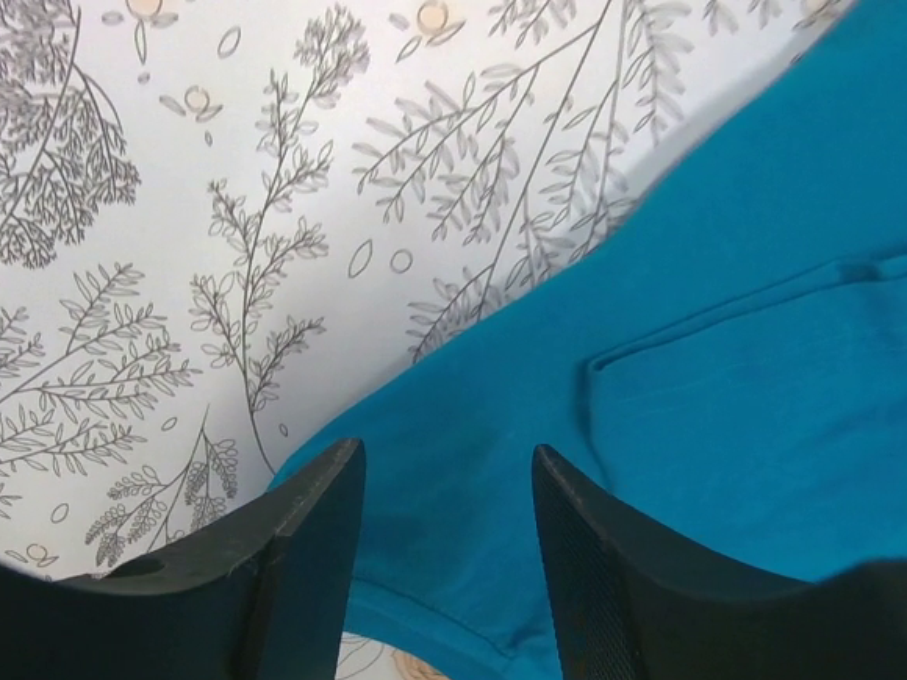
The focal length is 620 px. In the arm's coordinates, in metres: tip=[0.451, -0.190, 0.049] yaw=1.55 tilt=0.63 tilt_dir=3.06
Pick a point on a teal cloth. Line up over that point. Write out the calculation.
Teal cloth: at (745, 366)
Spot straight below the gripper: (440, 418)
Error right in the picture ≈ 0.087 m
Error up in the picture ≈ 0.015 m
Picture right, in the arm's axes = (cos(yaw), sin(yaw)) = (cos(1.55), sin(1.55)) = (0.021, 1.000)
Picture up, in the arm's axes = (-sin(yaw), cos(yaw)) = (-1.000, 0.021)
Move = error right × picture right + error up × picture up = 0.087 × (0.021, 1.000) + 0.015 × (-1.000, 0.021) = (-0.013, 0.087) m
Goal = tip + move = (0.451, -0.190) + (-0.013, 0.087) = (0.438, -0.103) m
Distance to move = √((-0.013)² + 0.087²) = 0.088 m
Lined up already (within 0.02 m)? 0.088 ≥ 0.02, so no
